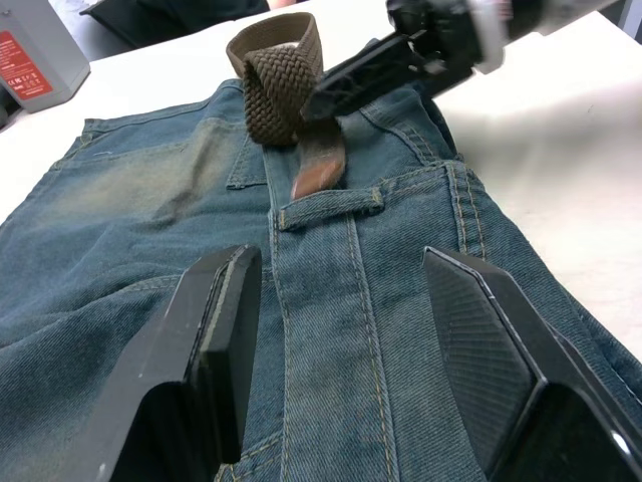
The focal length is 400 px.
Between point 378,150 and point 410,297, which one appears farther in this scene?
point 378,150

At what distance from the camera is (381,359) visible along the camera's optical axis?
164 millimetres

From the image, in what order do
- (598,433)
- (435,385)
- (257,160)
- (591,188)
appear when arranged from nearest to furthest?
(598,433)
(435,385)
(591,188)
(257,160)

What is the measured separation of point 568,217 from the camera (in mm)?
207

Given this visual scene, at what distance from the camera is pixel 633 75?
0.903 feet

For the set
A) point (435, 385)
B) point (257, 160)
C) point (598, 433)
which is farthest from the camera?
point (257, 160)

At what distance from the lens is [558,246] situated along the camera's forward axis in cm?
19.6

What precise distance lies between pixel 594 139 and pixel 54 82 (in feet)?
1.956

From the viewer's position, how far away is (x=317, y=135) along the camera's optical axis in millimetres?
261

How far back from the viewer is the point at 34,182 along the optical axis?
391mm

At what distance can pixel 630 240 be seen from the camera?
0.187 m

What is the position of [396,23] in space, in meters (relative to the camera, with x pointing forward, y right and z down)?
(0.207, 0.041, -0.115)

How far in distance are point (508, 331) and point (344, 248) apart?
0.456ft

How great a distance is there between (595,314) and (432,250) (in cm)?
11.9

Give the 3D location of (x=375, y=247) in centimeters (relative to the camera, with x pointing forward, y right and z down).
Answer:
(19.7, 2.8, 0.4)

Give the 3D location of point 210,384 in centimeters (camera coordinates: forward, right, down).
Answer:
(6.0, -1.7, 2.2)

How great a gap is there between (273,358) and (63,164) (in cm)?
33.9

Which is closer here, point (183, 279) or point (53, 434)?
point (183, 279)

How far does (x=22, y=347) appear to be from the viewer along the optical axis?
192 mm

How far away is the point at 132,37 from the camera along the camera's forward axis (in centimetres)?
79.5

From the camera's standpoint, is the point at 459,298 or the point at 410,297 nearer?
the point at 459,298

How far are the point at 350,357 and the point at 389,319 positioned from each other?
0.024 m

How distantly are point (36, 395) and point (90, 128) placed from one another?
1.050 feet
